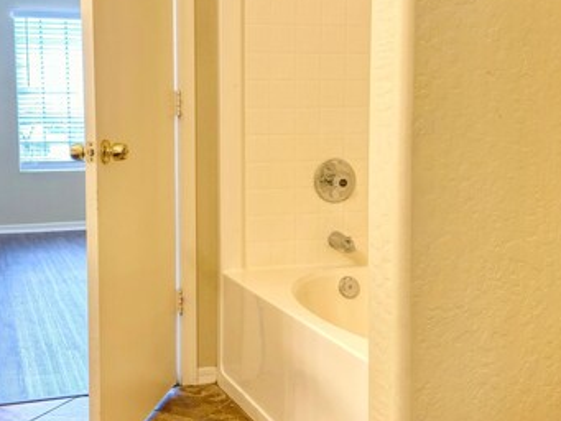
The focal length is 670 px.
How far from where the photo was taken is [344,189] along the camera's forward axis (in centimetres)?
264

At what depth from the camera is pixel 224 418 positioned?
7.57 ft

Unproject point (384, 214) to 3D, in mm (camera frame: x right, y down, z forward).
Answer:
(133, 5, 898)

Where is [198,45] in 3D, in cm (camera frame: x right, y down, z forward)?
(-30, -60, 240)

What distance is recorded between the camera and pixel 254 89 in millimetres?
2469

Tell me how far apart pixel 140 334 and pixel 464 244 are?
4.70 feet

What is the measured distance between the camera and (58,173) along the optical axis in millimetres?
6098

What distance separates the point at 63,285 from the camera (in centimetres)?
419

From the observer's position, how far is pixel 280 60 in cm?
249

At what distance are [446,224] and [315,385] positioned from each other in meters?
1.12

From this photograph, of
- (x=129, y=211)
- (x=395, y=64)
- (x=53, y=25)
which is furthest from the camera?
(x=53, y=25)

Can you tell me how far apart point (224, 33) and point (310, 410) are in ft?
4.34

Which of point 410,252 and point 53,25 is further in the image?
point 53,25

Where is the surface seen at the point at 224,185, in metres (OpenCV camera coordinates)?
(-0.21, -0.10, 2.48)

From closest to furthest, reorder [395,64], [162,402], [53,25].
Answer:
[395,64], [162,402], [53,25]

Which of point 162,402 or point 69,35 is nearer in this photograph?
point 162,402

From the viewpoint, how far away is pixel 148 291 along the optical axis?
7.16 feet

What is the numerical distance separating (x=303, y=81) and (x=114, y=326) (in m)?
1.17

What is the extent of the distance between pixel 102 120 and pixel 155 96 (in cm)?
46

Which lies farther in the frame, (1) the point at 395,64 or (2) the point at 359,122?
(2) the point at 359,122

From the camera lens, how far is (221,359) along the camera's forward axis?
2.57 meters

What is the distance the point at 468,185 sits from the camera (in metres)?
0.90

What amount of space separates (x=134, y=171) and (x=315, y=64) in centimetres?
89
